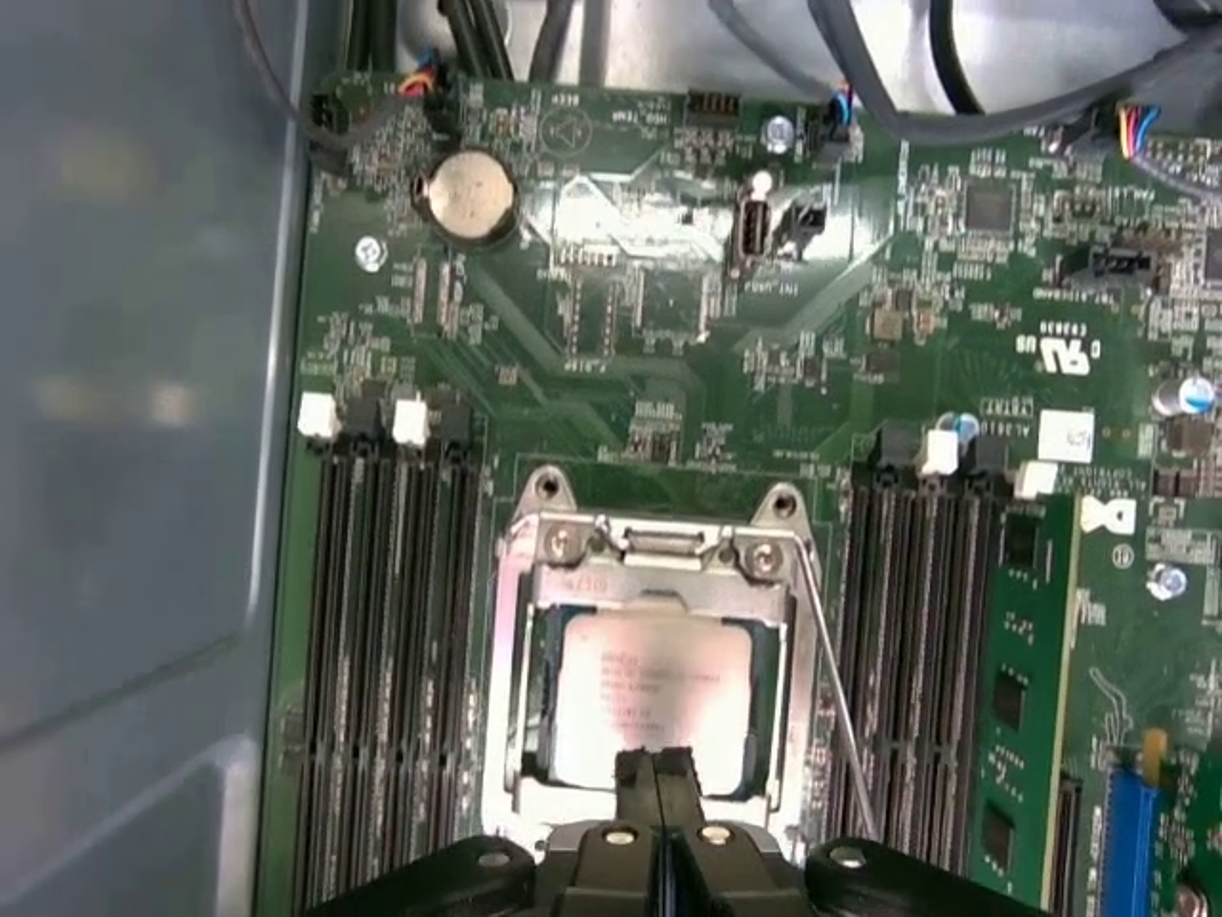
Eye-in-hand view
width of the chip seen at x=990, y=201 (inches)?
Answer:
0.4 in
